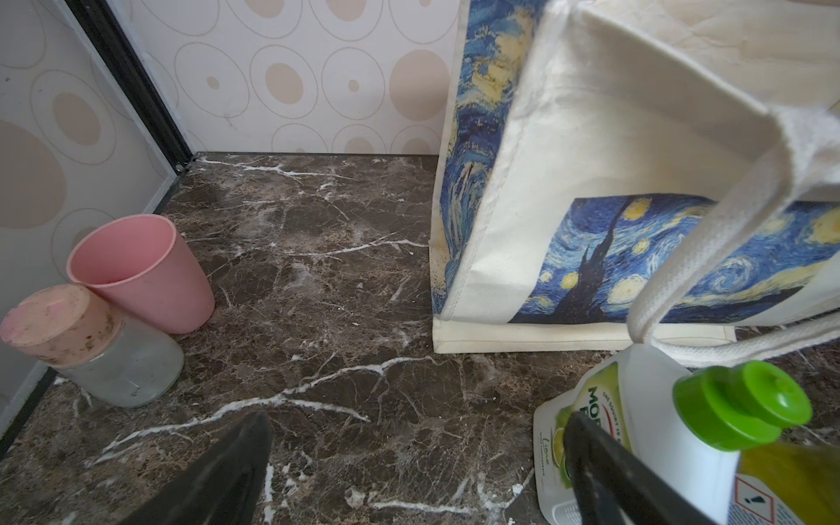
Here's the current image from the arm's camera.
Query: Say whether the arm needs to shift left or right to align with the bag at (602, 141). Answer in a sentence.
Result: To grasp the bag at (602, 141), the jaws have to slide right.
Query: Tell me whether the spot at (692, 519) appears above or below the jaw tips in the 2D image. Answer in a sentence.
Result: The spot at (692, 519) appears below the jaw tips in the 2D image.
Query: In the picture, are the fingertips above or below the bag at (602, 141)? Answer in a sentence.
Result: The fingertips appear below the bag at (602, 141) in the picture.
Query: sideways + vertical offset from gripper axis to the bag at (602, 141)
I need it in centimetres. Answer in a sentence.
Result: In the gripper frame, pointing the fingers straight at the bag at (602, 141) calls for a shift of 8.7 cm to the right and 7.3 cm up.
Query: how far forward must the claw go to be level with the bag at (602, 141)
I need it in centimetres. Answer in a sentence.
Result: In the gripper's forward direction, the gap from the tips to the bag at (602, 141) measures 8.4 cm.
